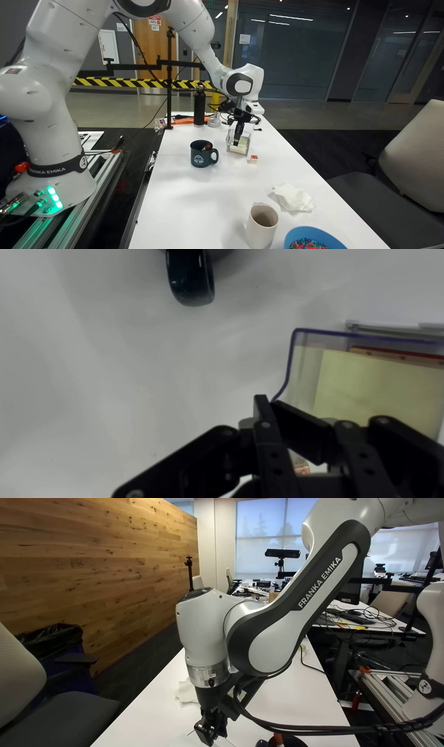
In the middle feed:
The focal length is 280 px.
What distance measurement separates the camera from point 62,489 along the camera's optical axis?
309 mm

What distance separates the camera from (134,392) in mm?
278

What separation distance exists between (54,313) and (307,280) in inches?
9.30

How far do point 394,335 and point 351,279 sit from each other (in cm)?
6.5

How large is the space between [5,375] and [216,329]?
21.9cm

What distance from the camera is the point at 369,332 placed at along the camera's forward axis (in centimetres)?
25.3

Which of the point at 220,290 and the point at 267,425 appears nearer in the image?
the point at 267,425

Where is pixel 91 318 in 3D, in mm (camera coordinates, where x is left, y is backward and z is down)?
(124, -262, -52)

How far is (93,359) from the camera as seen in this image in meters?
0.271

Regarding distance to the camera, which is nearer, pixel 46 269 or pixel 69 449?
pixel 46 269

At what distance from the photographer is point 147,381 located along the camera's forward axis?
0.902 feet

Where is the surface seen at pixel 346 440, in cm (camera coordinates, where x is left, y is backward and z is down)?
(-5.1, -11.3, 2.7)

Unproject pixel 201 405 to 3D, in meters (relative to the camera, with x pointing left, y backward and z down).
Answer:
(0.021, -0.279, 0.033)

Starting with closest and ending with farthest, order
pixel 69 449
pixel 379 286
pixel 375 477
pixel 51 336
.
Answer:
pixel 375 477, pixel 379 286, pixel 51 336, pixel 69 449

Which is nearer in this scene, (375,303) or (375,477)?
(375,477)

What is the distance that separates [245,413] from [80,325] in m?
0.181

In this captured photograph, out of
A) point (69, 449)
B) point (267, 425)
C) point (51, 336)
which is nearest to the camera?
point (267, 425)

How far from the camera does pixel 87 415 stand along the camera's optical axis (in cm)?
28.6

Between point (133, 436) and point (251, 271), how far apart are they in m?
0.202

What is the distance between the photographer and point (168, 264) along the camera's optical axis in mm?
171

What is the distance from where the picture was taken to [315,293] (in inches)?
9.75

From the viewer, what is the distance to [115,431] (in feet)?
0.951

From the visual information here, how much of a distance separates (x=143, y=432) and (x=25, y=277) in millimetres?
182
